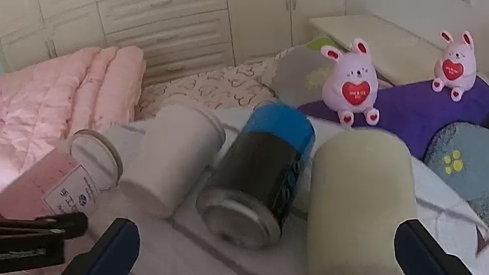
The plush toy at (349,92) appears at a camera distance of 56.7 cm.
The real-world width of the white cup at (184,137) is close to 6.1 cm.
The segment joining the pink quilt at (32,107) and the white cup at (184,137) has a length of 93.0 cm.
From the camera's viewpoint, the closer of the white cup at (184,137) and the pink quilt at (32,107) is the white cup.
